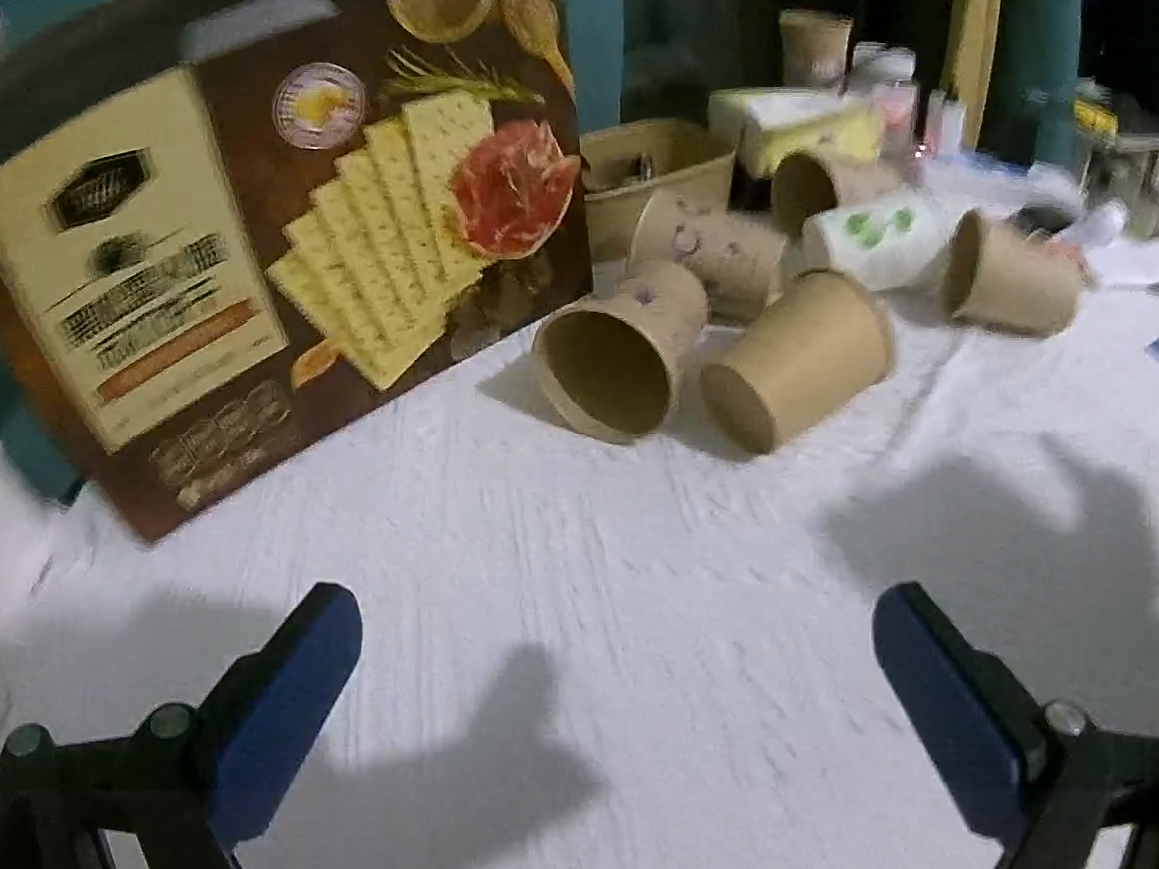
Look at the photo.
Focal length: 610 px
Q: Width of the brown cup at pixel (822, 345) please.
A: Best guess: 56 mm.
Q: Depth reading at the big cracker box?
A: Maybe 227 mm.
